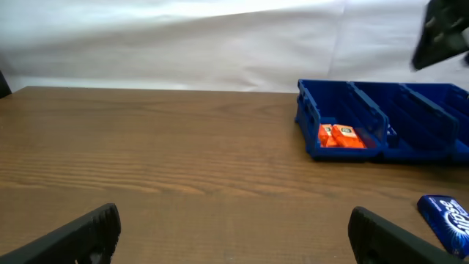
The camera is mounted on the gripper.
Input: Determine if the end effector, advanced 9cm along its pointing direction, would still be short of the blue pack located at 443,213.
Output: yes
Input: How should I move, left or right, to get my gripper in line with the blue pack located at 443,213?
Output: right
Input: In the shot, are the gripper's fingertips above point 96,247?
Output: yes
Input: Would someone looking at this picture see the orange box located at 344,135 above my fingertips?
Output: yes
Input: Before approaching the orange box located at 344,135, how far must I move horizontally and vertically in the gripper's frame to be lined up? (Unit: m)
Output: 0.17m to the right, then 0.10m down
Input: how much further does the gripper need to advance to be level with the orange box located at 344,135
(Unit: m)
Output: around 0.28m
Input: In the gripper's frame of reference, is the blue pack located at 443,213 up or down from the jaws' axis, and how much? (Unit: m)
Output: 0.13m down
